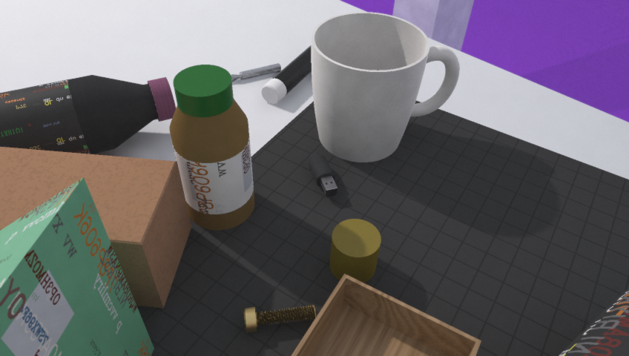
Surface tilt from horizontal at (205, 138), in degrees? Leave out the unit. 65
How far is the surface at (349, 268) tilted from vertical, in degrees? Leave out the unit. 0
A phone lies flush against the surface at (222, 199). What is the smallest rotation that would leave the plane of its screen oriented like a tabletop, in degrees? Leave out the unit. 90
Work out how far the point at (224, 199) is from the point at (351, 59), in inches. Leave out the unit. 6
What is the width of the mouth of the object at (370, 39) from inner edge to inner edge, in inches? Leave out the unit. 3
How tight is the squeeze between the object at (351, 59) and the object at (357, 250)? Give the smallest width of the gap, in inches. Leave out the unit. 3
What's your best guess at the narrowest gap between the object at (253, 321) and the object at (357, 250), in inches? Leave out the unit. 1
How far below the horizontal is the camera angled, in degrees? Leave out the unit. 45
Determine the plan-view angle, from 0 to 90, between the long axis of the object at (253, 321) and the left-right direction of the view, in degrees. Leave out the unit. 9
